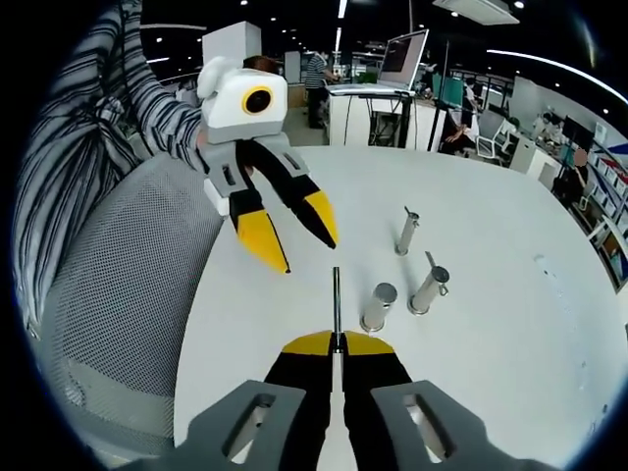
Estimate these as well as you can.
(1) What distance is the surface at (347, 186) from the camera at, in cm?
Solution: 38.2
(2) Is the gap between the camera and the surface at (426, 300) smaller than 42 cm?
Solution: Yes
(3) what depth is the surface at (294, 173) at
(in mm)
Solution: 173
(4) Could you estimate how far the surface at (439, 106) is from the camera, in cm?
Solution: 131.2
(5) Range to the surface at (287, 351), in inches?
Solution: 3.3
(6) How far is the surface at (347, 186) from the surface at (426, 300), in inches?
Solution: 10.3
